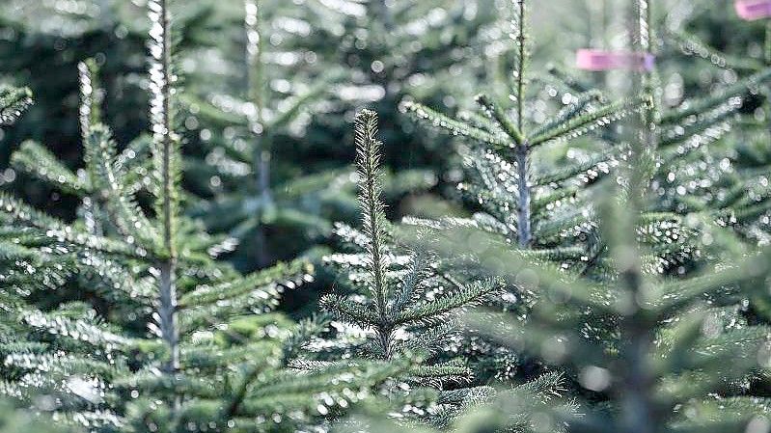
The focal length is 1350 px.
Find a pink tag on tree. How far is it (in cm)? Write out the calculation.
Position in the image: (614, 60)
Opposite edges: (576, 59), (655, 62)
Span in pixels = sqrt((655 - 576)**2 + (62 - 59)**2) = 79 px
Real span ~ 12.5 cm
Distance = focal length * real span / span in pixels = 1350 * 12.5 / 79 = 213.6 cm
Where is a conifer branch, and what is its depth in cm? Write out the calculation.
Position in the image: (372, 212)
Opposite edges: (363, 110), (386, 353)
Span in pixels = sqrt((386 - 363)**2 + (353 - 110)**2) = 244 px
Real span ~ 30.8 cm
Distance = focal length * real span / span in pixels = 1350 * 30.8 / 244 = 170.4 cm
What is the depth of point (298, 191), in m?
2.871
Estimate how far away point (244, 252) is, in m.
2.873
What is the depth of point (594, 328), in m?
1.575
